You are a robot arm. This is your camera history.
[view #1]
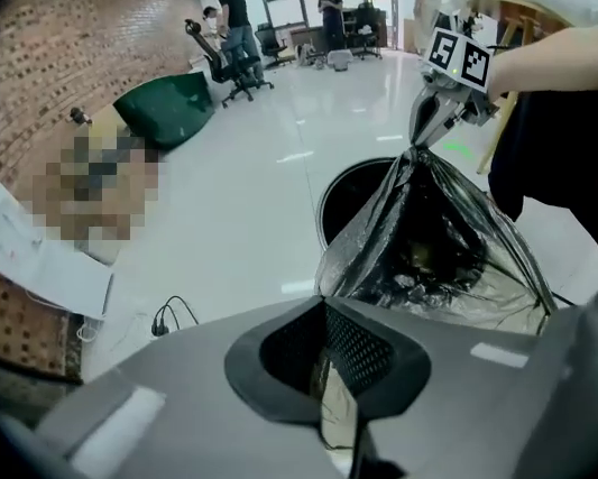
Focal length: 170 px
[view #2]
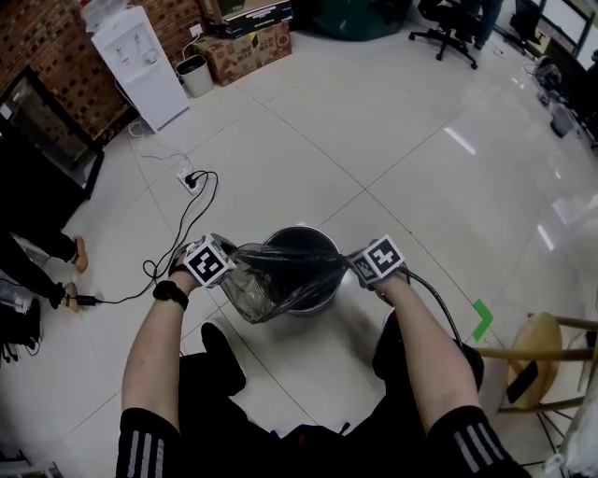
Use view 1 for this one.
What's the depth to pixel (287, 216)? 25.0 inches.
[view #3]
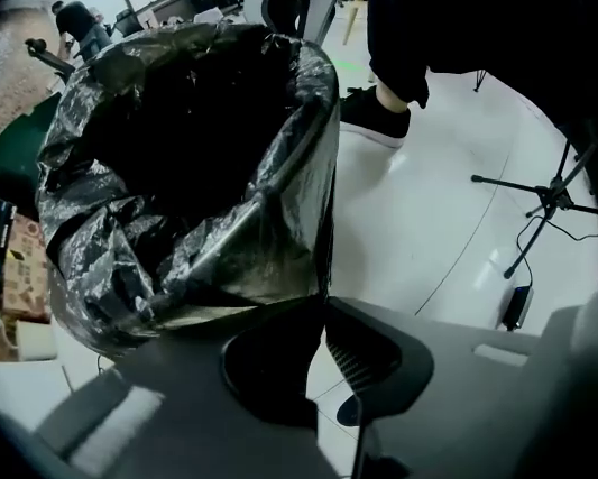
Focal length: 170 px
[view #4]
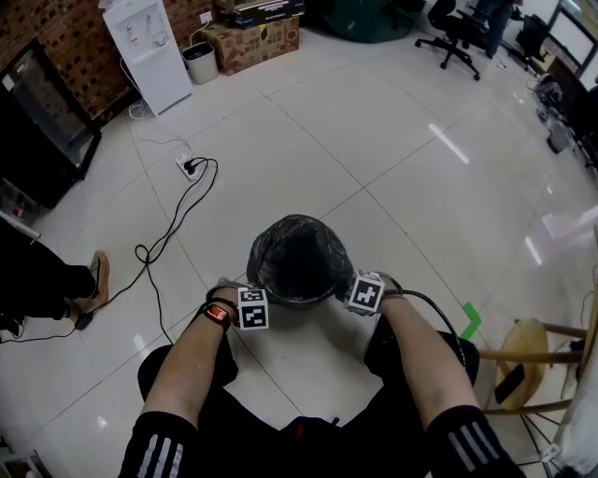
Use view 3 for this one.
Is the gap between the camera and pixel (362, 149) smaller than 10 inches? No.
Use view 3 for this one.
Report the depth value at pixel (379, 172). 14.9 inches.
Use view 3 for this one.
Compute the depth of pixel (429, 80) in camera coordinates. 19.4 inches.
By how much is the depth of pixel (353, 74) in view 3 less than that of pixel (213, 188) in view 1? 12.8 inches.
